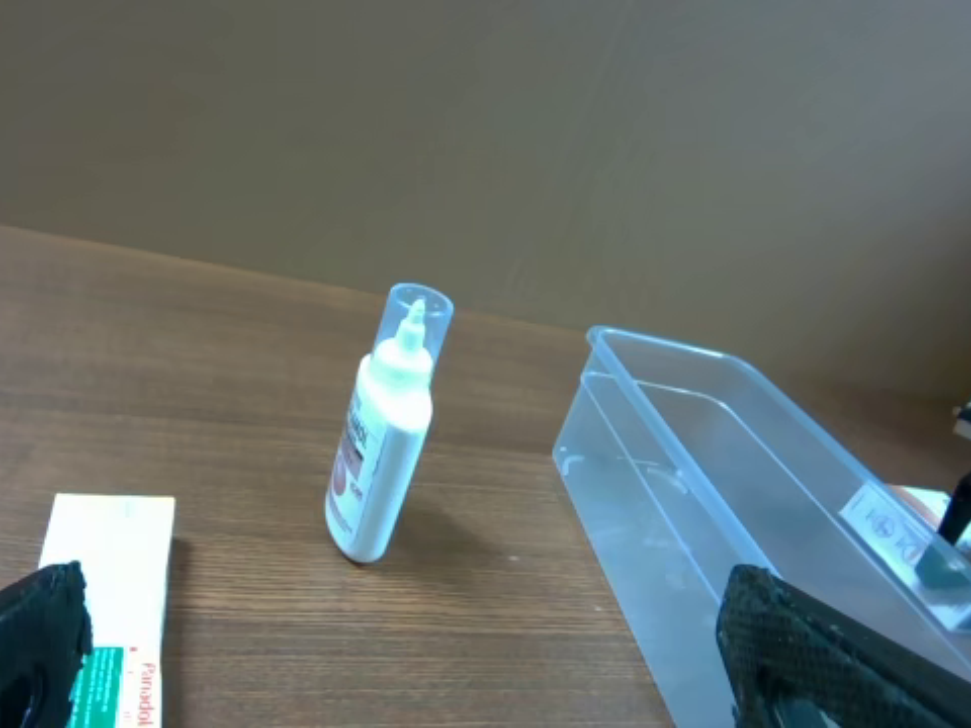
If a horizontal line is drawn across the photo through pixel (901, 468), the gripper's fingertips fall below it.
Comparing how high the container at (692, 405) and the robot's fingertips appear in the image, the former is higher.
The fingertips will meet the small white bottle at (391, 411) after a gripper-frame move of 0.7 cm to the left, 7.2 cm down and 17.9 cm forward.
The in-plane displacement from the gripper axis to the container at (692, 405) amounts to 20.4 cm to the right and 16.1 cm down.
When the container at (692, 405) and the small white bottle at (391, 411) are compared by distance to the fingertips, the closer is the small white bottle.
